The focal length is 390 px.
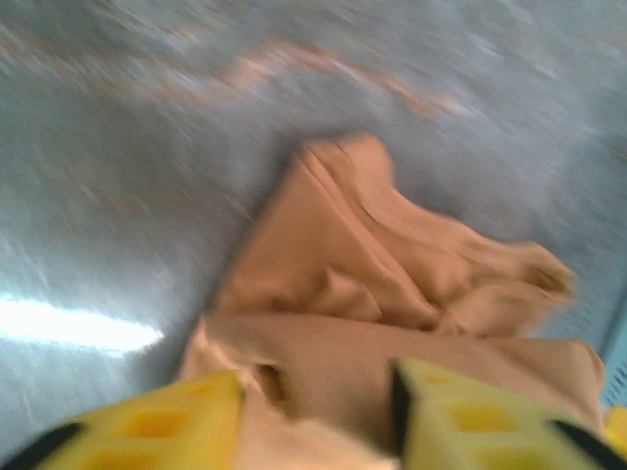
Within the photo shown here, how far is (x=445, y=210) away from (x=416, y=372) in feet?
0.312

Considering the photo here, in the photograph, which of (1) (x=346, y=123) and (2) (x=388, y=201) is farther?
(2) (x=388, y=201)

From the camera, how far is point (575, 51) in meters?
0.157

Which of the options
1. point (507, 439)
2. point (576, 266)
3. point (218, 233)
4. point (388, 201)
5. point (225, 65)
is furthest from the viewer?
point (576, 266)

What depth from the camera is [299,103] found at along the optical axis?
0.107 m

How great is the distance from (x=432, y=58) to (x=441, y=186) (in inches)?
1.98

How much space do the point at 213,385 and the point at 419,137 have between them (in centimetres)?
10.4

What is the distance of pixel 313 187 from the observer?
0.118m

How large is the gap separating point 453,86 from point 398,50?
2.9cm

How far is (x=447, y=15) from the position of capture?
11.8 cm

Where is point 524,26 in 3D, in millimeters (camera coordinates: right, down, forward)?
(77, -75, 136)

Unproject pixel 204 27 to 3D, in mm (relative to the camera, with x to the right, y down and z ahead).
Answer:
(-24, -47, 87)

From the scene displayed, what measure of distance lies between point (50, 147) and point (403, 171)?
10.7 centimetres

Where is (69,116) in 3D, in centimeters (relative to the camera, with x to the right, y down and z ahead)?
(-5.2, -2.6, 8.2)

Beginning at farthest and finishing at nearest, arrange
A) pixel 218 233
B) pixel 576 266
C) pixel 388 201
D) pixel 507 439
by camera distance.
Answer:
pixel 576 266
pixel 388 201
pixel 218 233
pixel 507 439

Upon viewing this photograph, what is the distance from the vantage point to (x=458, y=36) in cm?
12.3

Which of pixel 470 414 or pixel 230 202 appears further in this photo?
pixel 230 202

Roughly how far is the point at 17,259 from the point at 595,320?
424 mm

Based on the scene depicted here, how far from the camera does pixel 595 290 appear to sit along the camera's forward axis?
30.8 cm

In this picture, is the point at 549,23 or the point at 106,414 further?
the point at 549,23

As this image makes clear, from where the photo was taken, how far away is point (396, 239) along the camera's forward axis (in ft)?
0.486

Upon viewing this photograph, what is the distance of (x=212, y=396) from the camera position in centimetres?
7.7

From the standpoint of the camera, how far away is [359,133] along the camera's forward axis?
0.122 meters
